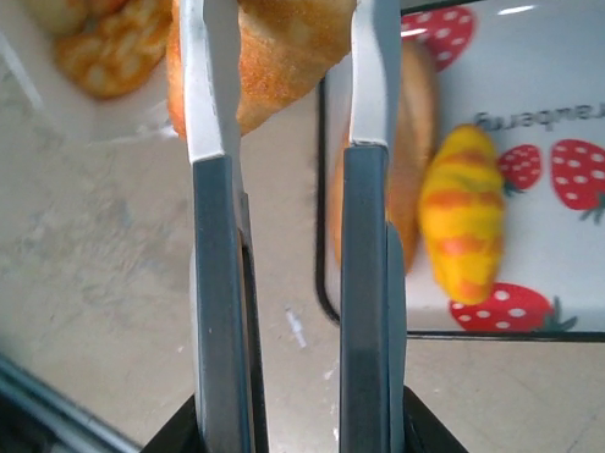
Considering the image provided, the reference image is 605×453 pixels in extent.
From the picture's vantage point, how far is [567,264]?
0.332 metres

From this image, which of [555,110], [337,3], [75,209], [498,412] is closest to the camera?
[337,3]

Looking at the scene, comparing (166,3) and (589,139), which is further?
(166,3)

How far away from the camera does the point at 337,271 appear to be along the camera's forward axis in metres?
0.376

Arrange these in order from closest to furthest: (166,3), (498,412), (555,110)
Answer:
1. (498,412)
2. (555,110)
3. (166,3)

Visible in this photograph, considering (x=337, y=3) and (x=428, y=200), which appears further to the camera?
(x=428, y=200)

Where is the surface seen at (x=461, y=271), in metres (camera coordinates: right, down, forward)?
(0.104, 0.030, 0.314)

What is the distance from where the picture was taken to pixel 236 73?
0.103 m

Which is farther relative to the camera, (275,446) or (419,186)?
(275,446)

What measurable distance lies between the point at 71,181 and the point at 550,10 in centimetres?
47.1

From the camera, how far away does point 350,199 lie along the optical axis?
81 millimetres

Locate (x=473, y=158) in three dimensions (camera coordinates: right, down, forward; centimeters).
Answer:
(11.6, -4.6, 32.8)

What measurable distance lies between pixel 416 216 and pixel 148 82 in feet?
0.837

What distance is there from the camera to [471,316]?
0.341 meters

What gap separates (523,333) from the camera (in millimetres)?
318

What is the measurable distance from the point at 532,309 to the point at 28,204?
50.5 cm

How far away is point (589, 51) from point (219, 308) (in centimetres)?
38.7

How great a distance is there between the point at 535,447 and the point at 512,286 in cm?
10.9

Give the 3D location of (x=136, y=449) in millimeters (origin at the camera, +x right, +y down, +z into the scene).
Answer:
(-147, 198, 412)

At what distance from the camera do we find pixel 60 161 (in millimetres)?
518

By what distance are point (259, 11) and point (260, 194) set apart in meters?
0.305

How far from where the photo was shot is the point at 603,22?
36.0 cm

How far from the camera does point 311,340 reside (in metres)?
0.382
